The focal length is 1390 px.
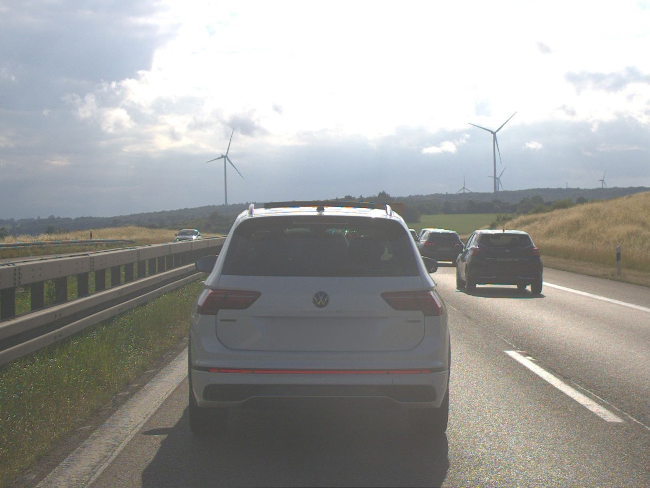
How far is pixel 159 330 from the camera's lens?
16556 mm

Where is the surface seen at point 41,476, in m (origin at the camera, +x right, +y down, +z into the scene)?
(-1.73, 1.41, 8.54)

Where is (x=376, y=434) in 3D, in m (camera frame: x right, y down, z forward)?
(0.35, 1.27, 9.36)

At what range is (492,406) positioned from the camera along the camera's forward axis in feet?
38.5

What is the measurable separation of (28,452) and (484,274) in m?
23.1

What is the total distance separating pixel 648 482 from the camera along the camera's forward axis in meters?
8.24

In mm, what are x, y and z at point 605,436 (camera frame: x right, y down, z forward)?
(2020, 1380, 10002)

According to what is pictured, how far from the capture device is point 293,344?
8.94 metres

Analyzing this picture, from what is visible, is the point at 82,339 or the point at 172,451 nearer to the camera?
the point at 172,451

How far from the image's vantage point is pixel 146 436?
10035mm

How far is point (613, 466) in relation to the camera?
886cm

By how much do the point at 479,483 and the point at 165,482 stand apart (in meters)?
1.87

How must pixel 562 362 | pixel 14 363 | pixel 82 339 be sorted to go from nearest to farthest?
1. pixel 14 363
2. pixel 82 339
3. pixel 562 362

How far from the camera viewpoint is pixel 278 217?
9.42 metres

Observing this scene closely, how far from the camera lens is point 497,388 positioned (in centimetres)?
1303

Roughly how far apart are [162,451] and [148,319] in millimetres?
7074

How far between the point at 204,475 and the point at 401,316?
62.6 inches

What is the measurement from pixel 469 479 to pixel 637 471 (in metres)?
1.12

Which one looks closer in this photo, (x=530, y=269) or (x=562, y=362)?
(x=562, y=362)

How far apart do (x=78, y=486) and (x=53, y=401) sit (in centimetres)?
202

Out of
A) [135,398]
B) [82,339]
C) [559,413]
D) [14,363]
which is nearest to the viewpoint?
[14,363]

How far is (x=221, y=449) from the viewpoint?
30.9 ft

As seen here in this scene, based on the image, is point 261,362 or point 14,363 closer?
point 261,362
